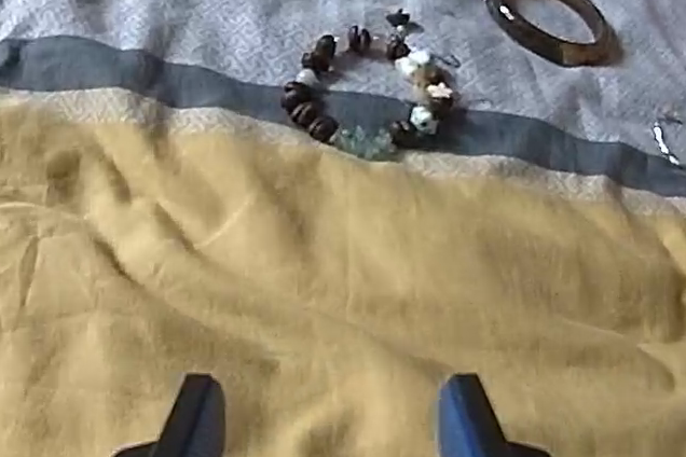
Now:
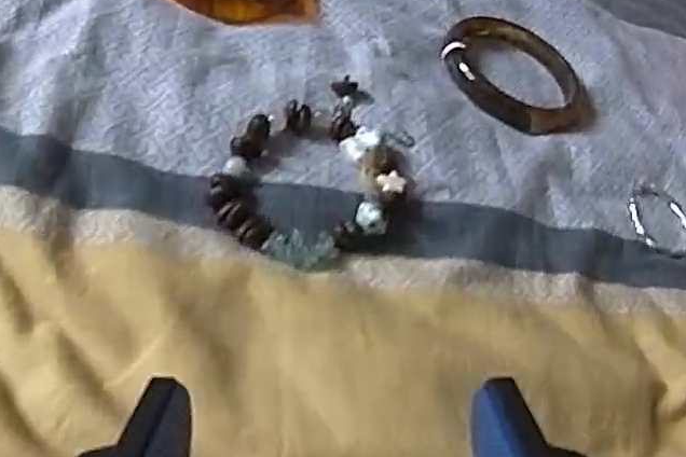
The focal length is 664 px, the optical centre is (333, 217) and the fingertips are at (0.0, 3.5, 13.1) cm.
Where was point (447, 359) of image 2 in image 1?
[489, 231]
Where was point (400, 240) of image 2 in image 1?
[448, 140]
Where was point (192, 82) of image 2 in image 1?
[267, 13]
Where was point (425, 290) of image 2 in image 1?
[470, 179]
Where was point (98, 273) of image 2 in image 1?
[190, 155]
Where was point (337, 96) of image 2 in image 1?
[391, 25]
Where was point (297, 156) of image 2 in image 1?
[359, 71]
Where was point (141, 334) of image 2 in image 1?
[228, 203]
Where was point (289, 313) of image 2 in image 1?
[354, 189]
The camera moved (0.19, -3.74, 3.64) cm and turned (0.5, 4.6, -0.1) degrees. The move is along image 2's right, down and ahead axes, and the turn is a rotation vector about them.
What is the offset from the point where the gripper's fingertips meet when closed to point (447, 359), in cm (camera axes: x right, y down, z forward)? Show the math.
Match in image 1: (489, 231)
Lens distortion: small
Corrected for the turn = (489, 231) rotated by (-0.5, -4.6, 0.1) degrees = (434, 237)
Parallax in y = 237 - 359 = -122 px
Pixels from centre = 237 - 217 = 20 px
Depth = (focal length * move down - pixels from centre * move ahead) / parallax = (664 * (-3.74) - 20 * 3.64) / (-122) = (-2483.36 - 72.8) / (-122) = -2556.16 / (-122) = 21.0 cm
Right of the camera ≈ 3.7 cm
Down from the camera ≈ 4.6 cm
From the fingertips = (right, down, depth) - fingertips = (3.7, 4.6, 21.0) - (0.0, 3.5, 13.1) = (3.7, 1.1, 7.9) cm
Is that point where the fingertips would close? no
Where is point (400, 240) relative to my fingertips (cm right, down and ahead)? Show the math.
Match in image 1: (448, 140)
Lens distortion: small
Corrected for the turn = (448, 140) rotated by (-0.5, -4.6, 0.1) degrees = (394, 147)
Parallax in y = 147 - 240 = -93 px
Pixels from centre = 147 - 217 = -70 px
Depth = (focal length * move down - pixels from centre * move ahead) / parallax = (664 * (-3.74) - (-70) * 3.64) / (-93) = (-2483.36 - (-254.8)) / (-93) = -2228.56 / (-93) = 24.0 cm
Right of the camera = (x - centre x) * depth / focal length = (400 - 333) * 24.0 / 664 = 2.4 cm
Down from the camera = (y - centre y) * depth / focal length = (240 - 217) * 24.0 / 664 = 0.8 cm
From the fingertips = (right, down, depth) - fingertips = (2.4, 0.8, 24.0) - (0.0, 3.5, 13.1) = (2.4, -2.7, 10.9) cm
Is that point where the fingertips would close? no
